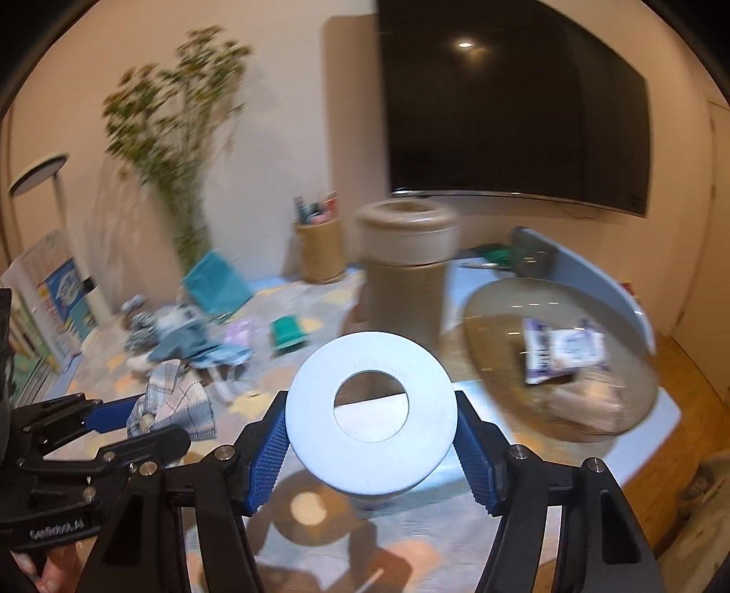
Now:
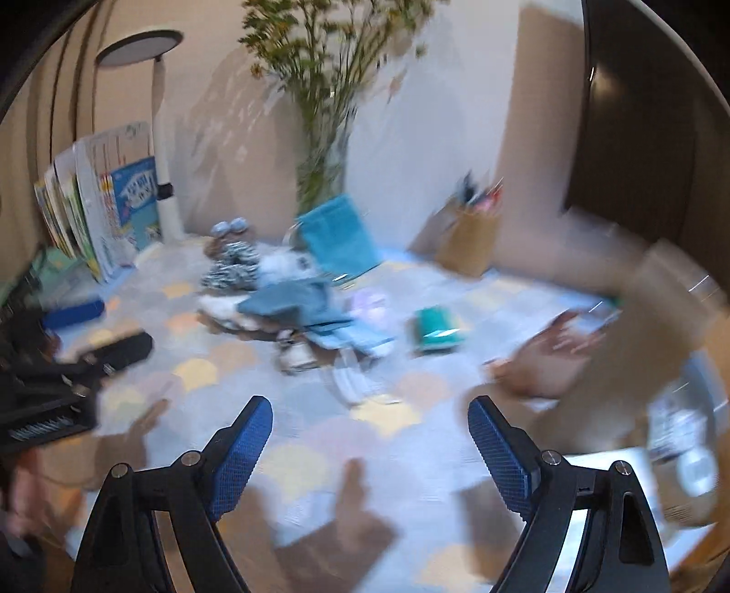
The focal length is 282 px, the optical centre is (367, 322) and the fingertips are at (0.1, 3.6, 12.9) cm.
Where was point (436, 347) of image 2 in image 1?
[287, 345]
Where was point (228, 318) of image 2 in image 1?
[147, 369]
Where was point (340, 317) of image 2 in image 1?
[211, 345]
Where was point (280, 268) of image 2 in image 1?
[173, 323]
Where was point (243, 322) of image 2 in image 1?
[155, 368]
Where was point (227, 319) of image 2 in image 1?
[147, 370]
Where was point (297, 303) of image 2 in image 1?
[178, 344]
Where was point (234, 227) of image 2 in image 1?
[134, 303]
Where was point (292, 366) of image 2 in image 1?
[187, 389]
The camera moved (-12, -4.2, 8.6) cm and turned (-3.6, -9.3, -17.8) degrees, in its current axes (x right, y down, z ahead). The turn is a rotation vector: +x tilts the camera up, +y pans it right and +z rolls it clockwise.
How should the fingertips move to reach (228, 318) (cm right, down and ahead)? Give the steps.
In image 1: (147, 369)
Lens distortion: too large to triangulate
Depth by eye ~ 27.1 cm
Right of the camera ~ -14.7 cm
Down from the camera ~ -0.5 cm
Offset = (right, down, depth) - fingertips = (-14.7, -0.5, 27.1) - (0.1, 3.6, 12.9) = (-14.8, -4.1, 14.2) cm
If I closed now, would that point be between the fingertips? no
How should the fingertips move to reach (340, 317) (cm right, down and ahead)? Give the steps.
In image 1: (211, 345)
Lens distortion: too large to triangulate
Depth by eye ~ 26.2 cm
Right of the camera = (x - centre x) * depth / focal length = (340 - 367) * 26.2 / 282 = -2.5 cm
Down from the camera = (y - centre y) * depth / focal length = (317 - 322) * 26.2 / 282 = -0.5 cm
Offset = (right, down, depth) - fingertips = (-2.5, -0.5, 26.2) - (0.1, 3.6, 12.9) = (-2.6, -4.1, 13.3) cm
If I closed now, would that point be between the fingertips? no
